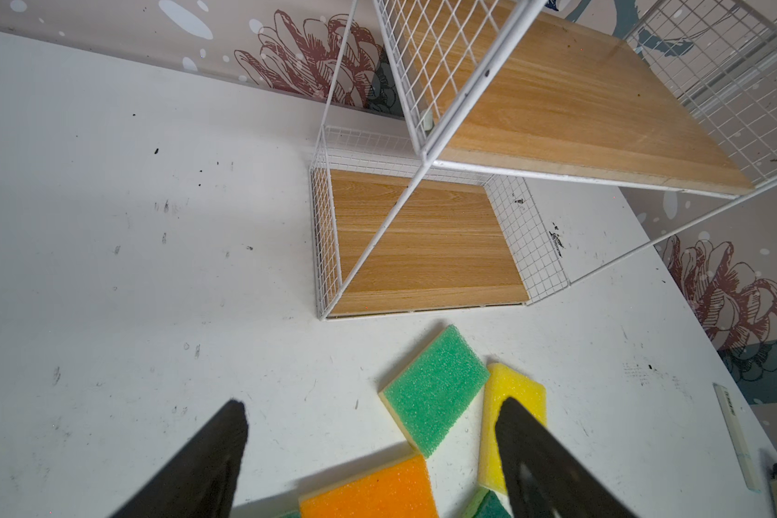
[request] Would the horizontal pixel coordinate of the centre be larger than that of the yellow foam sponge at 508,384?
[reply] no
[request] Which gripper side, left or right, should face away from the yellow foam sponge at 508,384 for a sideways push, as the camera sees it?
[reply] left
